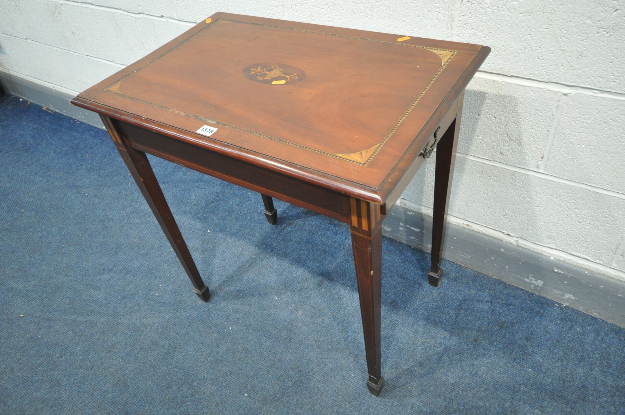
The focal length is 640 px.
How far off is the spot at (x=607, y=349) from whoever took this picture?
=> Roughly 1.59 m.
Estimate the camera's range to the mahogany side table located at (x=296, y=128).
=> Estimated at 1.17 m.
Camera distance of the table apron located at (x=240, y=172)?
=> Estimated at 1.23 m.
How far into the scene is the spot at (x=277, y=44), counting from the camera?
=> It's about 1.45 m away.
